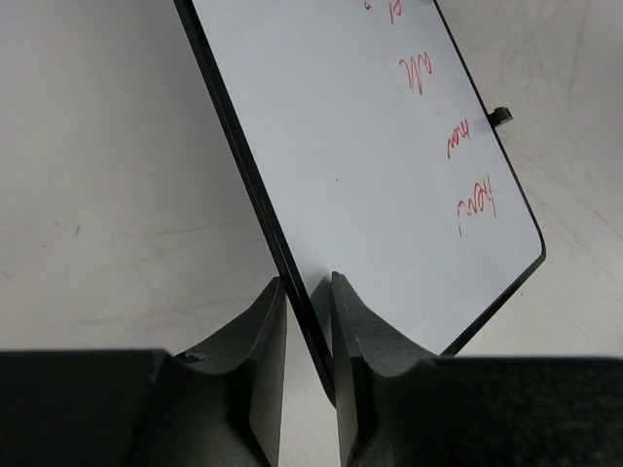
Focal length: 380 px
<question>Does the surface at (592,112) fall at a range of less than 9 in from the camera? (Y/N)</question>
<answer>N</answer>
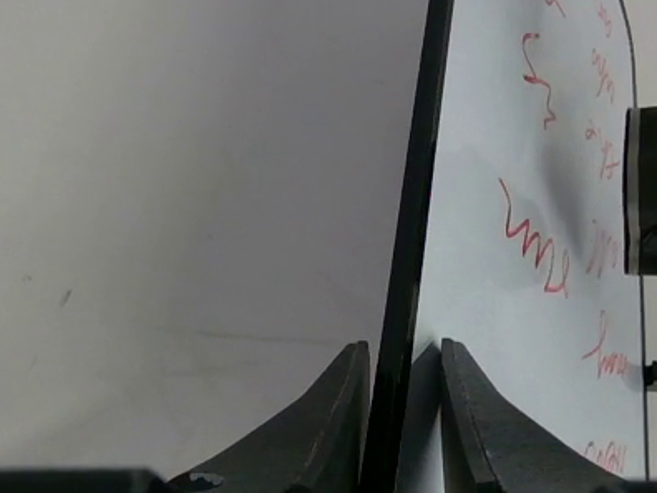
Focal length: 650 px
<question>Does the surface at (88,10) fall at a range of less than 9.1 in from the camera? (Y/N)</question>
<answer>N</answer>
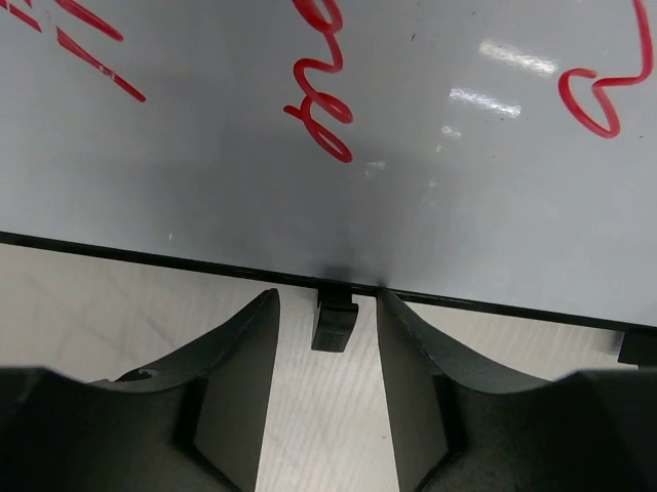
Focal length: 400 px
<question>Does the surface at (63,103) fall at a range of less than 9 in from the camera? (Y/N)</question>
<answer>Y</answer>
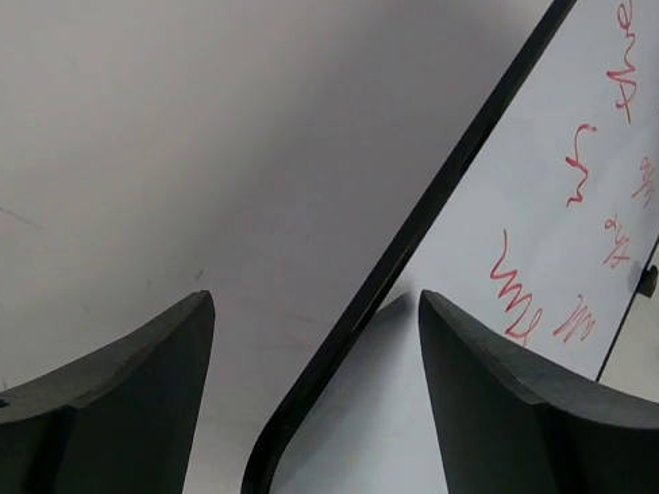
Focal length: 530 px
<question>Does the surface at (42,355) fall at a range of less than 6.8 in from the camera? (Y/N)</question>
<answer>N</answer>
